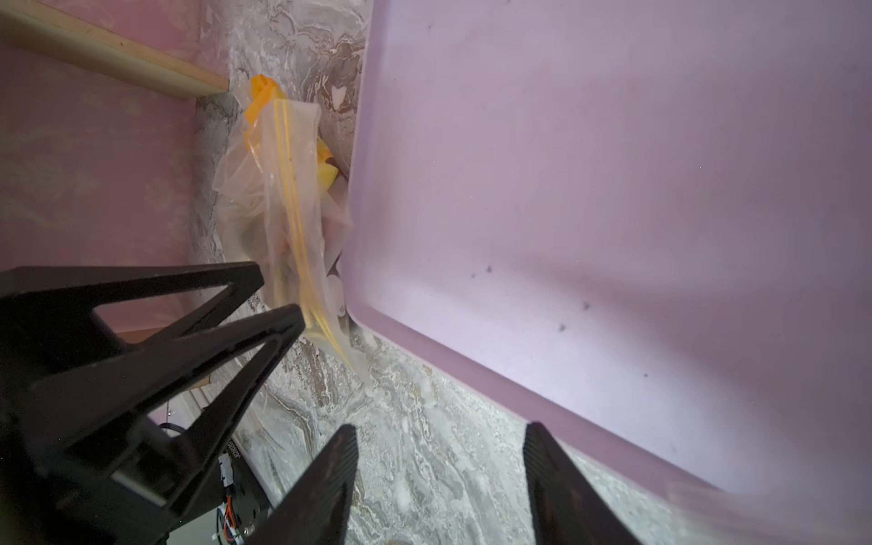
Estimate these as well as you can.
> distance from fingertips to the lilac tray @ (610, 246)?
102 mm away.
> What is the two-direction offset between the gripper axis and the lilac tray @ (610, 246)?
Move 74 mm right and 36 mm up.
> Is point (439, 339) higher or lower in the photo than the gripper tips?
Point (439, 339) is higher in the photo.
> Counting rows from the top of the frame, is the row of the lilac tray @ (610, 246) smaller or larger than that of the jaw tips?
The row number is smaller for the lilac tray @ (610, 246).
